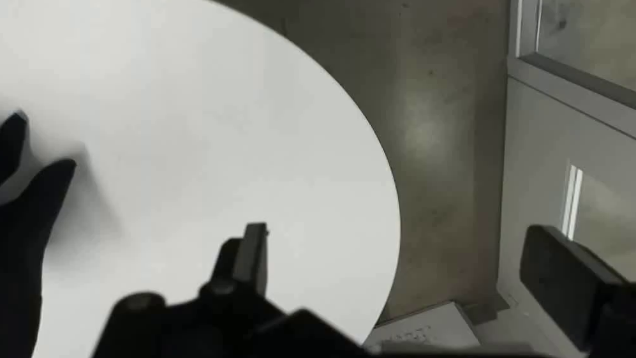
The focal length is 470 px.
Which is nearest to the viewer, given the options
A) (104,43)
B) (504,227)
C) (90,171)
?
(104,43)

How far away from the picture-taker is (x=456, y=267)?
1.849 meters

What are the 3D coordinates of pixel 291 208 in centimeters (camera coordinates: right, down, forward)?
(-4.0, 4.6, 71.6)

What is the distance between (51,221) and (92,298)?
233 mm

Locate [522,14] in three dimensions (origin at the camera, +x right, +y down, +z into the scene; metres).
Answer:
(0.603, -0.485, 1.407)

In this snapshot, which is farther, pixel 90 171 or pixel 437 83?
pixel 437 83

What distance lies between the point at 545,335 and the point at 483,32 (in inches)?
44.31

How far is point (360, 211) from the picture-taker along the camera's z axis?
74.6 cm

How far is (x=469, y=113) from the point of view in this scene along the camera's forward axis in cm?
153.7

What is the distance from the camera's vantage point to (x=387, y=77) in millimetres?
1402

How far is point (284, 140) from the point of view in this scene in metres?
0.658

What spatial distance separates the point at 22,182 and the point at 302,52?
0.405 metres

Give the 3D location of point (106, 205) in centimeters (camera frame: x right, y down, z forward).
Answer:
(-29.6, 3.7, 64.6)

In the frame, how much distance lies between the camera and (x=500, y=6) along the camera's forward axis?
1.399 metres

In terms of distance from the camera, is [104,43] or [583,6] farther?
[583,6]

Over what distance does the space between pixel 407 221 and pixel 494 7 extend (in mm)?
740

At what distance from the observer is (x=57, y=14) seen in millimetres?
522

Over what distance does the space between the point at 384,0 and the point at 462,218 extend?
2.773ft

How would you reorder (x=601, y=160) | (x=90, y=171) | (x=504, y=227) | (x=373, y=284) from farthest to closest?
1. (x=504, y=227)
2. (x=601, y=160)
3. (x=373, y=284)
4. (x=90, y=171)

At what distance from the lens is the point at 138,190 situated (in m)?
0.646

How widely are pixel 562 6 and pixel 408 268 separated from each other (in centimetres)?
101.0

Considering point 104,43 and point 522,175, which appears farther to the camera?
point 522,175

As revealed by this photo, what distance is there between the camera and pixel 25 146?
0.585 metres
